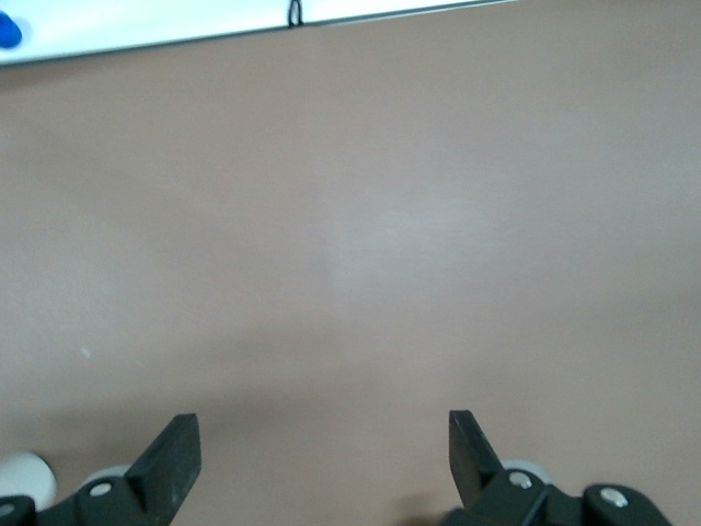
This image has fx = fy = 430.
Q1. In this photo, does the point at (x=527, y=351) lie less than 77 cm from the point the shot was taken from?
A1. yes

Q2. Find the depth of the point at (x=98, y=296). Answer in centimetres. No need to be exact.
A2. Roughly 52 cm.

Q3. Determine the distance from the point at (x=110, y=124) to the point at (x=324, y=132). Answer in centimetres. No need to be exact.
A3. That's roughly 27 cm.

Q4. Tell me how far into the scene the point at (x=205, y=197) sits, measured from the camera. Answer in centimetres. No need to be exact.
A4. It's 53 cm away.

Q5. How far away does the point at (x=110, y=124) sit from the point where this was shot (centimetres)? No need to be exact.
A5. It's roughly 53 cm from the lens.

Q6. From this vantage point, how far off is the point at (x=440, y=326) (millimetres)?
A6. Close to 542 mm.

